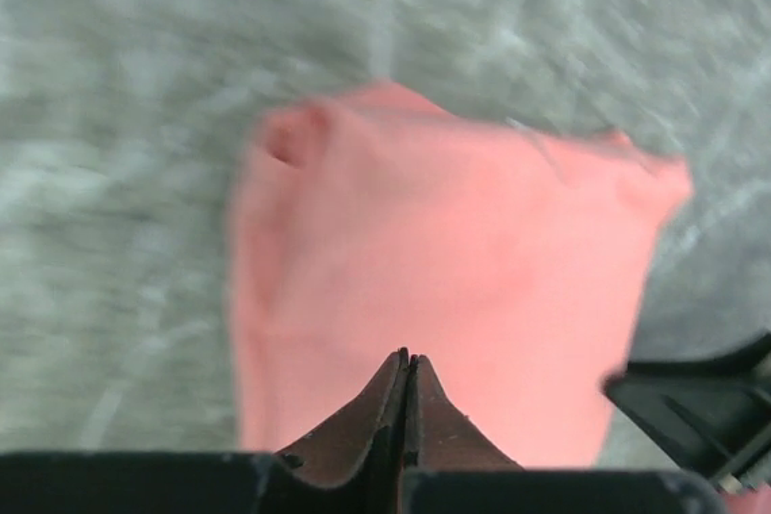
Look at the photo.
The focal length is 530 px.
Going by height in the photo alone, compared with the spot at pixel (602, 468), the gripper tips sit higher.
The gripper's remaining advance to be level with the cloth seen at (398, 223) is 7.7 centimetres.
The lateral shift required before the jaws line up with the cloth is 0.8 centimetres left.
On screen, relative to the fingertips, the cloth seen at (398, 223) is higher.
